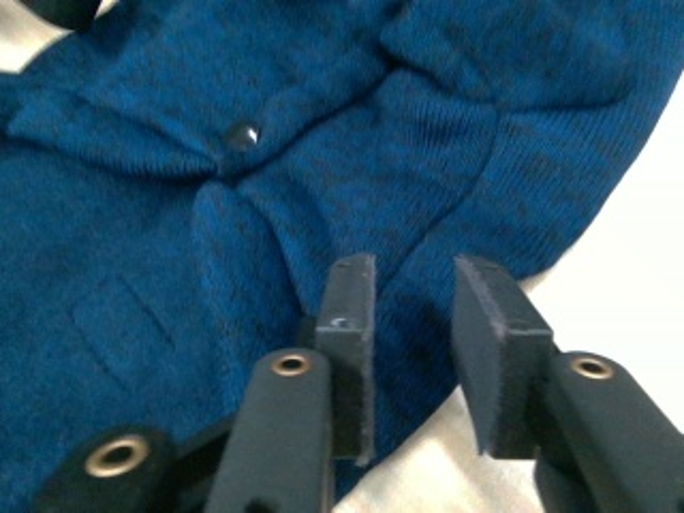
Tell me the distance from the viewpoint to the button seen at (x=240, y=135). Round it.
13 cm.
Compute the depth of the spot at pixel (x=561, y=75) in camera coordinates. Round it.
12 cm.
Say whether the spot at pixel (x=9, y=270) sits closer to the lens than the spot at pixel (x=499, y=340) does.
No.
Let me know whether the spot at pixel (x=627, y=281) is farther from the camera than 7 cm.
Yes.
